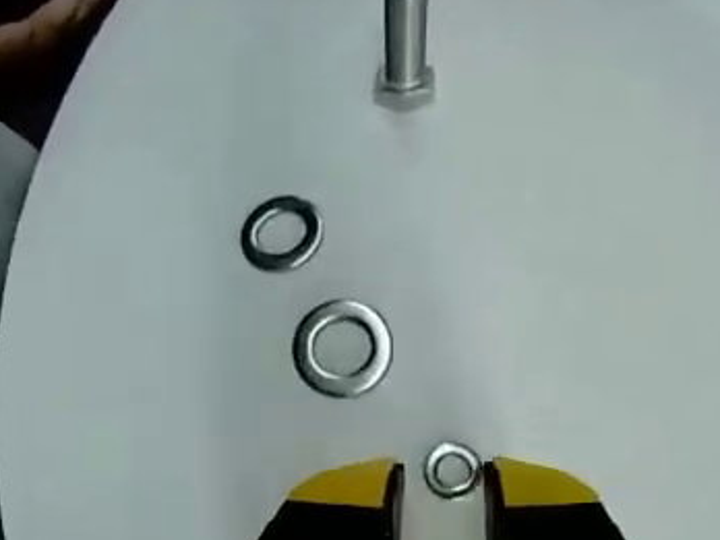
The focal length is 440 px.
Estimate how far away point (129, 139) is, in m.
0.207
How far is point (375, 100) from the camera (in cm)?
21.6
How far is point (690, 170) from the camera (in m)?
0.207
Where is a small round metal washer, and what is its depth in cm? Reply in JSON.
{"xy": [344, 311], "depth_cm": 16.3}
